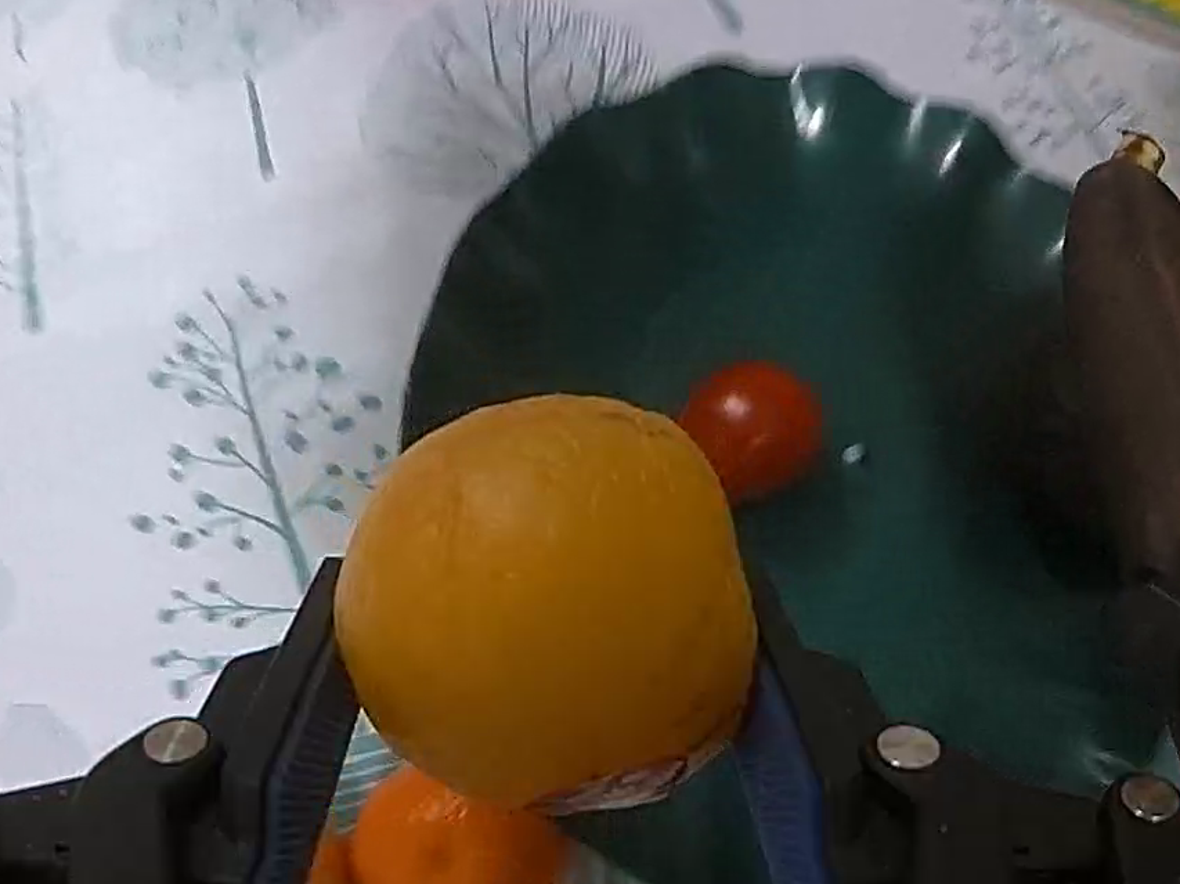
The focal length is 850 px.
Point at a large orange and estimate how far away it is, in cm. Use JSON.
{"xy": [545, 631], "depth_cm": 8.2}
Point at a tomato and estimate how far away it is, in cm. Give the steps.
Position in the image: (753, 419)
Edge pixels: (722, 369), (795, 482)
Apparent span = sqrt((795 - 722)^2 + (482 - 369)^2) = 135 px
Real span ≈ 3.3 cm
Distance = focal length * real span / apparent span = 850 * 3.3 / 135 = 20.8 cm
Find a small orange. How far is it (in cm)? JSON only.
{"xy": [453, 869], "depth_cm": 15.1}
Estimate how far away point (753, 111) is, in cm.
24.1
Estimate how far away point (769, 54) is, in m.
0.279
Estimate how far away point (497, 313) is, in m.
0.212
